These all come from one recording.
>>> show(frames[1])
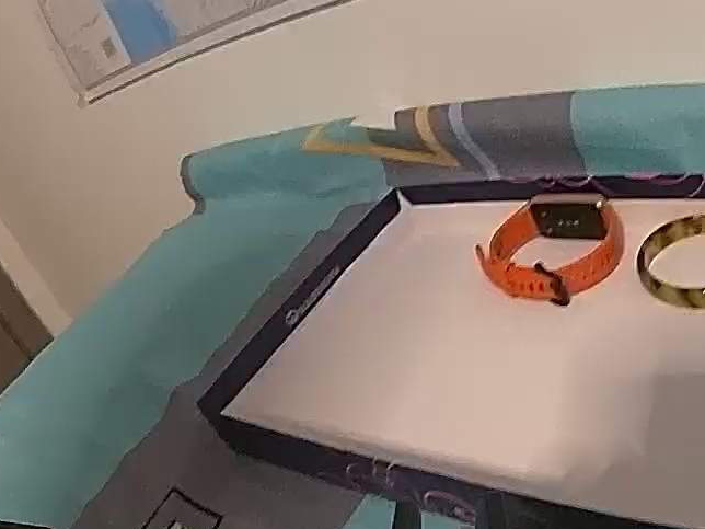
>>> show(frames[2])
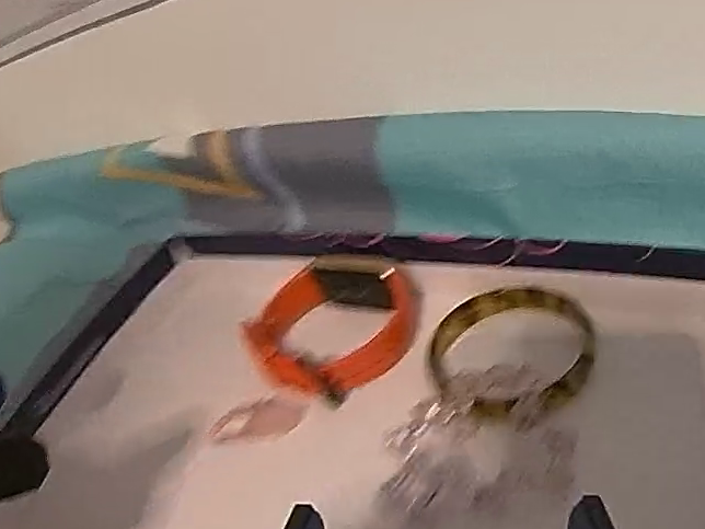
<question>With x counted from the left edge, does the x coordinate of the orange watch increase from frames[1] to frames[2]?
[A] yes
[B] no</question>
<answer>B</answer>
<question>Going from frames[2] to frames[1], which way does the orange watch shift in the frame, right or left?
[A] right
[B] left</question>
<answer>A</answer>
